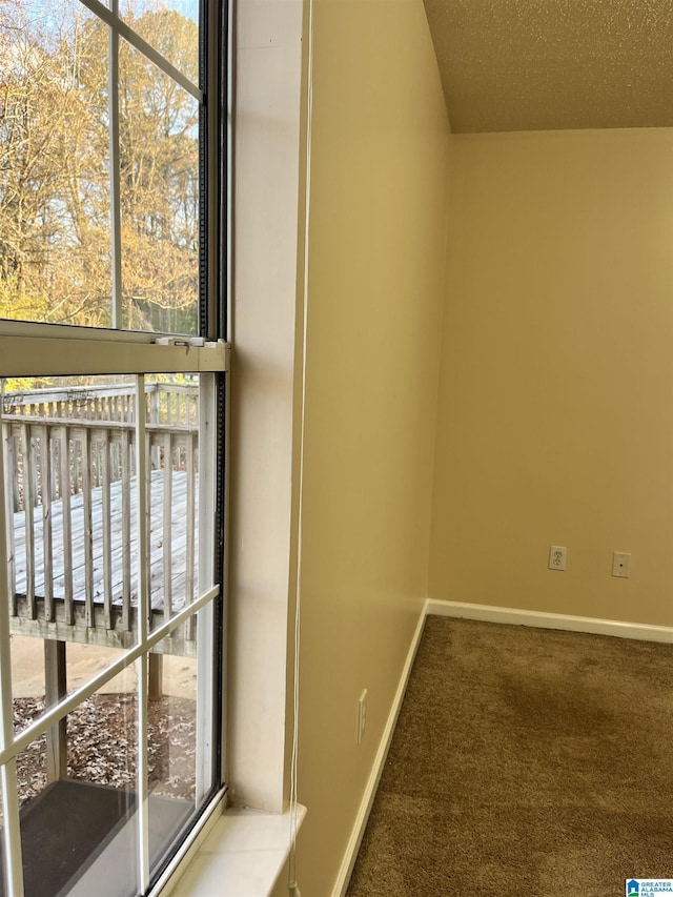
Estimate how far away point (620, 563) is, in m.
3.06
